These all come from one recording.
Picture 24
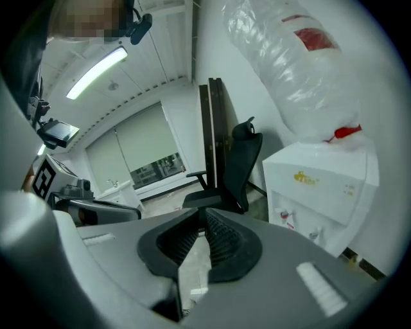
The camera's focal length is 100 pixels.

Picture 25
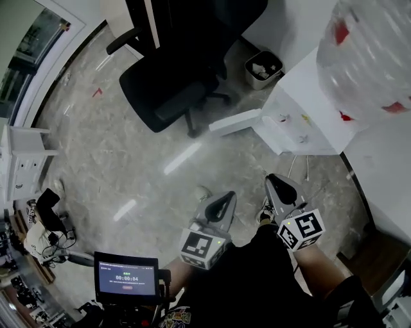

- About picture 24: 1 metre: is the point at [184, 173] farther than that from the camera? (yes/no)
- yes
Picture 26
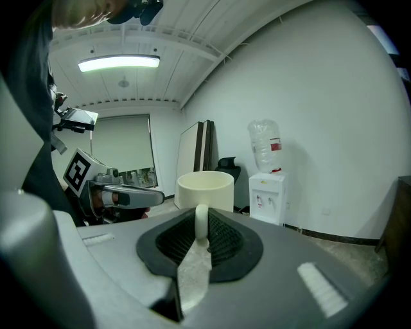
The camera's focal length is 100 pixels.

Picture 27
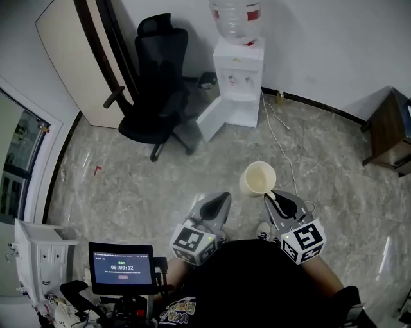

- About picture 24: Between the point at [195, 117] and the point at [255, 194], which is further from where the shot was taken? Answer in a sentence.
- It would be the point at [195, 117].
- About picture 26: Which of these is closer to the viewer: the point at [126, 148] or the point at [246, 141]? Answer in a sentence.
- It looks like the point at [246, 141] is nearer.
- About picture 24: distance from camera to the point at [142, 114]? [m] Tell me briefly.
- Somewhere near 2.12 metres.
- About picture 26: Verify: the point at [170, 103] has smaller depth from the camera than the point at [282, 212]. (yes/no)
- no
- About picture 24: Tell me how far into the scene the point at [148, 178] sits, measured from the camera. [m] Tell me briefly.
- About 2.44 metres.
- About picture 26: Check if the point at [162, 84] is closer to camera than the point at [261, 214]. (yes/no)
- no
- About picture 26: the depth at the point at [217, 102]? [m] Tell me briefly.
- Somewhere near 1.56 metres.
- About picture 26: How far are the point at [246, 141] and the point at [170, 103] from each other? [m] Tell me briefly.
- Approximately 2.34 metres.
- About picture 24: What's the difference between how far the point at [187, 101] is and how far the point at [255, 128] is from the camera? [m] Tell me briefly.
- Estimated 1.26 metres.
